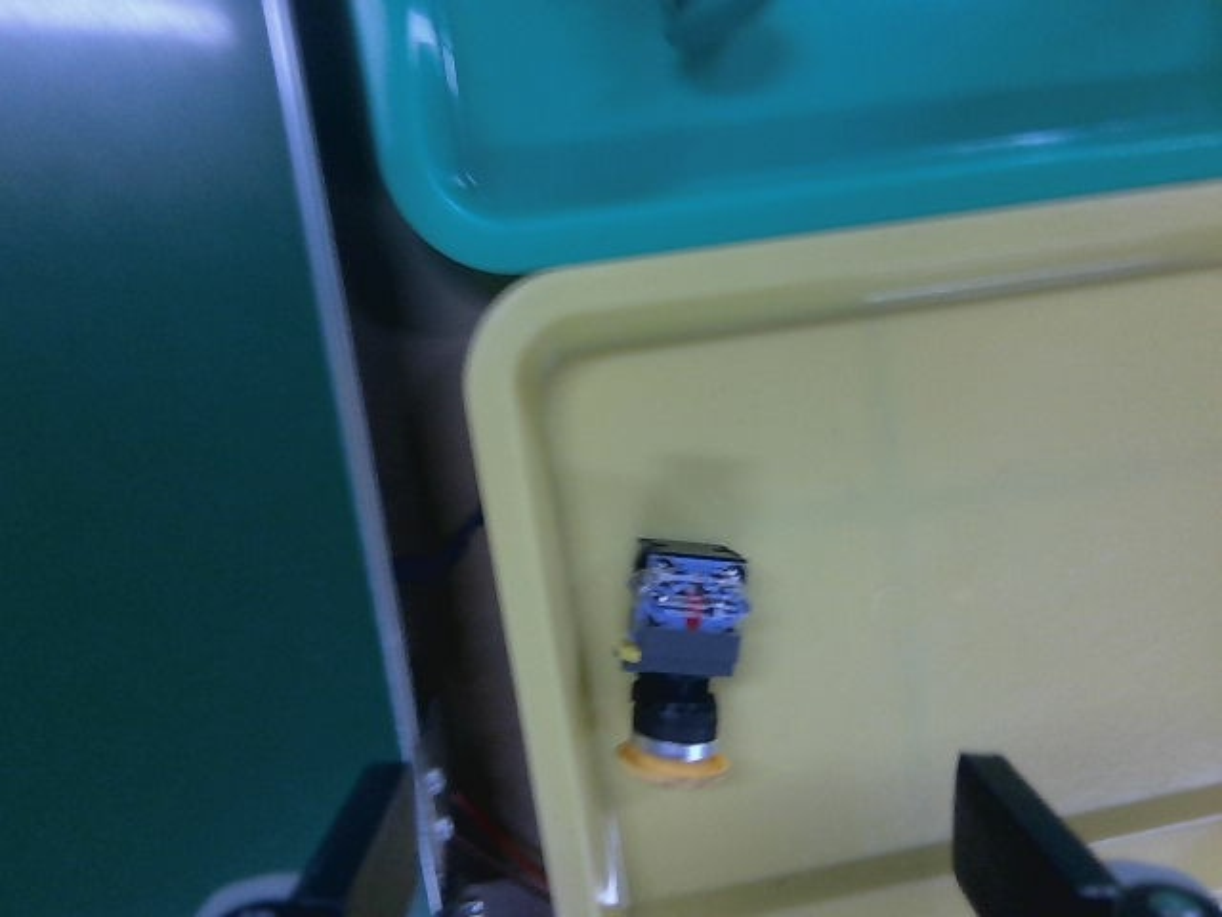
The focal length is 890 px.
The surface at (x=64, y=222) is 0 millimeters above the table.
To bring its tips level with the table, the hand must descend 77 millimeters.
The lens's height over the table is 227 millimeters.
